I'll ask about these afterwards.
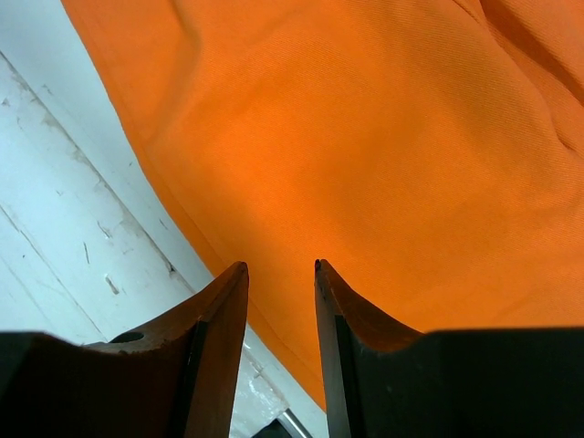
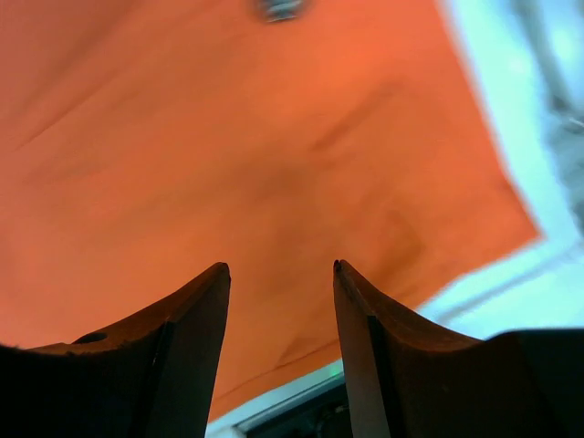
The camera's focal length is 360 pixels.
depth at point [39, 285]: 24.2 cm.
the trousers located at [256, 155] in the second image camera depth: 20.3 cm.
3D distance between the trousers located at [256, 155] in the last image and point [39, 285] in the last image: 17.6 cm.
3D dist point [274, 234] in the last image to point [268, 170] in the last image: 4.2 cm.
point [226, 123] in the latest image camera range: 19.5 cm.
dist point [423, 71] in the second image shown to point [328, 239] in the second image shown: 10.8 cm.
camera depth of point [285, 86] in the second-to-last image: 25.5 cm.
